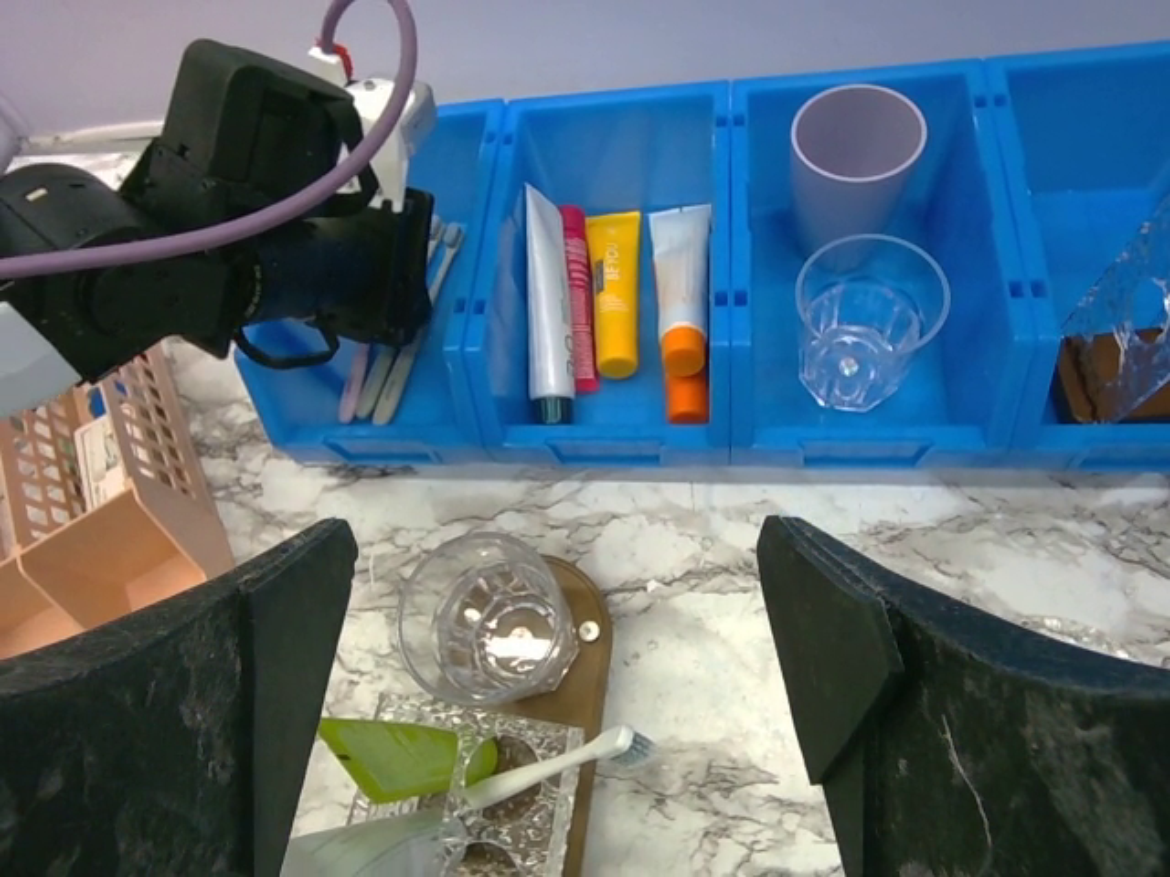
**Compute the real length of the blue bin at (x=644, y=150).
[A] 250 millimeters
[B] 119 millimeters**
[A]

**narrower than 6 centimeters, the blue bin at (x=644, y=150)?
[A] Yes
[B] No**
[B]

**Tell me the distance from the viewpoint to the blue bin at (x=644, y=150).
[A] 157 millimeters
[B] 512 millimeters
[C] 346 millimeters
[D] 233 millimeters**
[B]

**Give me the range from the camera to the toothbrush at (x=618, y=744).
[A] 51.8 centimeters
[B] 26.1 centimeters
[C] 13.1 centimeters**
[B]

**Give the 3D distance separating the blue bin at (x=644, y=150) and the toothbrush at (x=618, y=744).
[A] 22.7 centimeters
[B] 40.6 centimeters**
[B]

